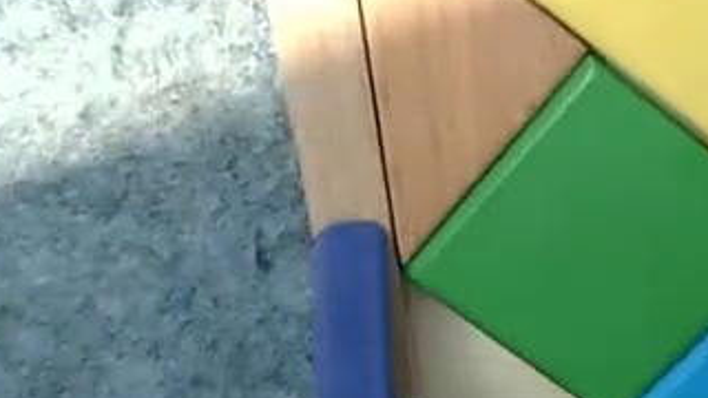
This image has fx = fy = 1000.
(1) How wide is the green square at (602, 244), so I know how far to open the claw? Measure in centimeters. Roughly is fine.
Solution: 3cm.
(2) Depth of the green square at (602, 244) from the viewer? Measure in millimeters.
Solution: 122mm.
